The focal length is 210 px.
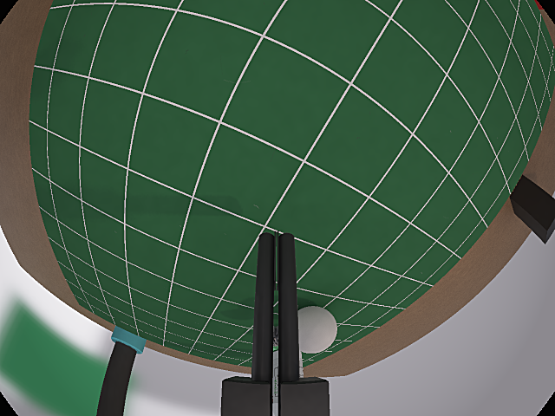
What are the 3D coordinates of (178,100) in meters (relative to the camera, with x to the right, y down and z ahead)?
(-0.061, -0.066, 0.105)

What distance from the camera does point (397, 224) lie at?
0.530 feet

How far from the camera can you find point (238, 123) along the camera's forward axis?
116mm

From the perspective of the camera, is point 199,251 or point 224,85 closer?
point 224,85

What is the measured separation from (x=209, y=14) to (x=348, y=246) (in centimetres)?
20.1

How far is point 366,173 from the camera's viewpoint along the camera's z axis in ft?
0.444

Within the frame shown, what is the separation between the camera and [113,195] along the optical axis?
13.8cm

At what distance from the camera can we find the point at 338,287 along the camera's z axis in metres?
0.205

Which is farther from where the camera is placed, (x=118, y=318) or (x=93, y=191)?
(x=118, y=318)

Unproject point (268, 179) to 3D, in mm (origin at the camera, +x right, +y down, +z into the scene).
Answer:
(-6, -19, 137)

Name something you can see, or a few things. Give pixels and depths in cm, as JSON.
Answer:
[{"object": "bulb", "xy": [313, 329], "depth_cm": 18.0}]

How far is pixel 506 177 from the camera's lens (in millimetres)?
134

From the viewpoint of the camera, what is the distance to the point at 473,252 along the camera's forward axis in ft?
5.265

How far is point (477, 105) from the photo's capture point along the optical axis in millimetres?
99

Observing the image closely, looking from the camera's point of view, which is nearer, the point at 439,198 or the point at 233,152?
the point at 233,152

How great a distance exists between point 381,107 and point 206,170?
123 mm

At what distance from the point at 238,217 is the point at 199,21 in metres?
0.137

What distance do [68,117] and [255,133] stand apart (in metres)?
0.164
